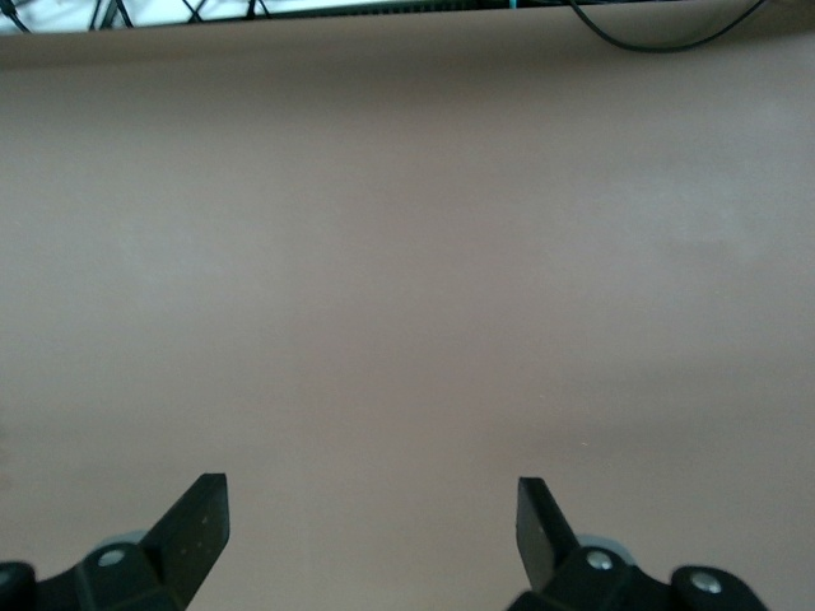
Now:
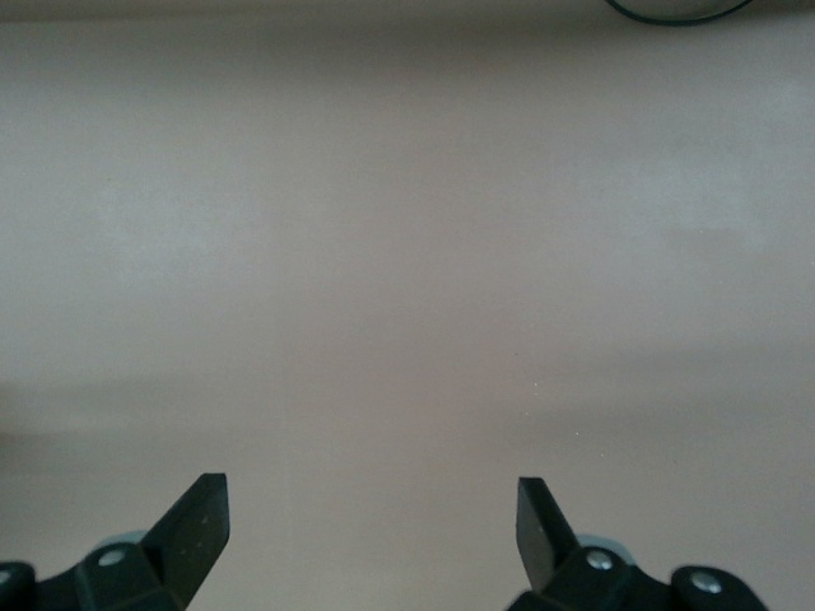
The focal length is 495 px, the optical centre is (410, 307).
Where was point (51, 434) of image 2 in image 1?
[71, 456]
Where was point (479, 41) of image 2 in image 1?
[476, 71]
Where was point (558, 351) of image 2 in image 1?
[562, 364]
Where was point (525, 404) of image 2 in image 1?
[531, 416]
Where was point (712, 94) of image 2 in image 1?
[699, 115]
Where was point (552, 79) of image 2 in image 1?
[546, 105]
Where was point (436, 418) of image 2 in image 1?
[444, 431]
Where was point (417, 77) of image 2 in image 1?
[418, 106]
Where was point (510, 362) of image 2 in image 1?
[515, 375]
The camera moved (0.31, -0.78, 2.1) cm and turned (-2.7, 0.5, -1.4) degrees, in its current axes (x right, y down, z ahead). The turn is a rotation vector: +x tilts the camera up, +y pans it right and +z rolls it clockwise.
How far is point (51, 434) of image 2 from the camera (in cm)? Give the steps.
Match in image 1: (71, 456)
Lens distortion: small
Without the rotation = (71, 456) rotated by (2.7, -0.5, 1.4) degrees = (66, 423)
Disparity in x = 66 − 51 = 15 px
Pixels from centre = 66 − 410 = -344 px
Depth = (focal length × move right − pixels from centre × move ahead) / disparity = (495 × 0.31 − (-344) × 2.1) / 15 = (153.45 − (-722.4)) / 15 = 875.85 / 15 = 58.4 cm
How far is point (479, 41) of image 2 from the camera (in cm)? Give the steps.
Match in image 1: (476, 71)
Lens distortion: small
Without the rotation = (476, 71) rotated by (2.7, -0.5, 1.4) degrees = (479, 44)
Disparity in y = 44 − 41 = 3 px, too small to triangulate
Estimated depth ≈ 55.6 cm
